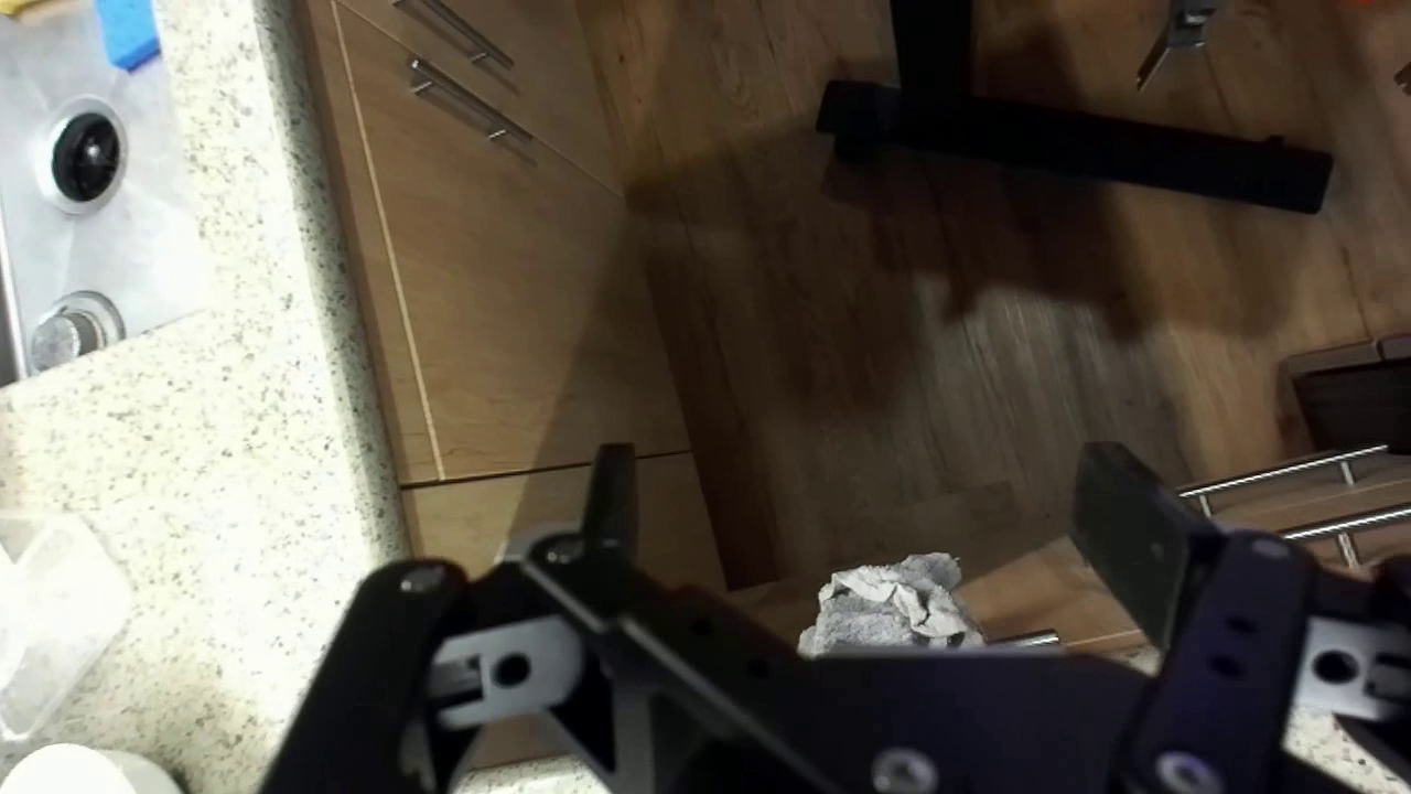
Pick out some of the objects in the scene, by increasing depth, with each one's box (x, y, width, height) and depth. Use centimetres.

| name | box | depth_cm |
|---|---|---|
| crumpled paper towel | [798, 554, 186, 103] | 48.1 |
| clear plastic container | [0, 511, 131, 230] | 55.4 |
| wooden cabinet | [403, 453, 321, 139] | 62.0 |
| wooden cabinet | [728, 538, 417, 116] | 66.6 |
| wooden cabinet | [1210, 455, 201, 120] | 72.9 |
| metal sink | [0, 2, 209, 383] | 77.5 |
| wooden cabinet | [306, 0, 383, 483] | 79.2 |
| wooden cabinet | [340, 0, 281, 193] | 103.7 |
| black metal stand | [816, 0, 517, 214] | 116.6 |

